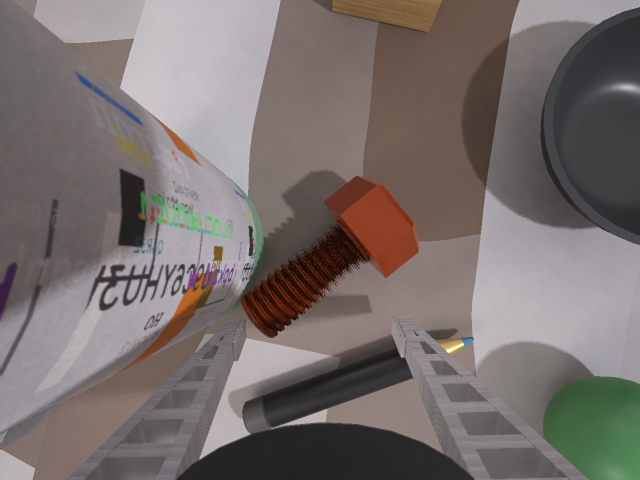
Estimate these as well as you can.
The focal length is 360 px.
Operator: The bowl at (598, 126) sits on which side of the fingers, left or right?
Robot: right
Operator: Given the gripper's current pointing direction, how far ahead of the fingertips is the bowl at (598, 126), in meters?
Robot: 0.033 meters
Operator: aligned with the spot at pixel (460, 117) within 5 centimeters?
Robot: no
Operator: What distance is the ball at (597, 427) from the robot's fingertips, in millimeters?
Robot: 90 millimeters
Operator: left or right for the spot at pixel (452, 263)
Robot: right
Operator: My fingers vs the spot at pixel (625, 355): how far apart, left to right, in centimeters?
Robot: right: 12.0 centimeters
